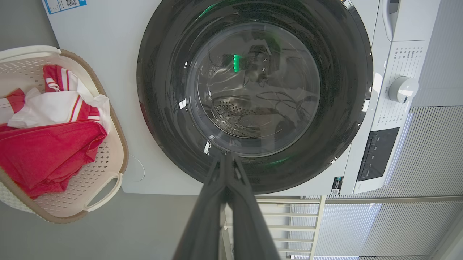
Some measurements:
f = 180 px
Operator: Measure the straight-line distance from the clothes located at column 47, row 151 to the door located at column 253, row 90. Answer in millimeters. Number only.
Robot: 408
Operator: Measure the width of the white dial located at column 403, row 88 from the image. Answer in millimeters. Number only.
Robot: 45
